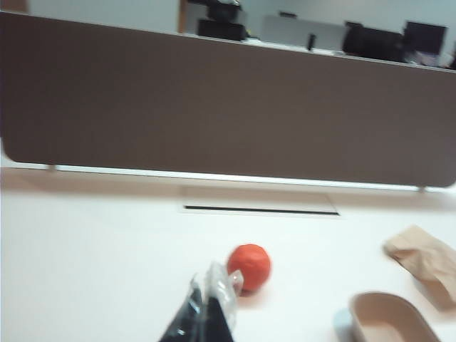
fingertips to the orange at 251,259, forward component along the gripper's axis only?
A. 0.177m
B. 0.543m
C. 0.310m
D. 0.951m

C

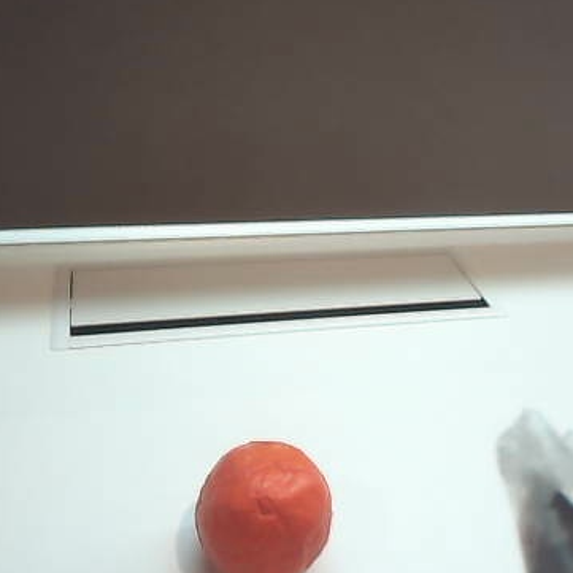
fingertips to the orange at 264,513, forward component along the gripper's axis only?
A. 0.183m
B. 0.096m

A

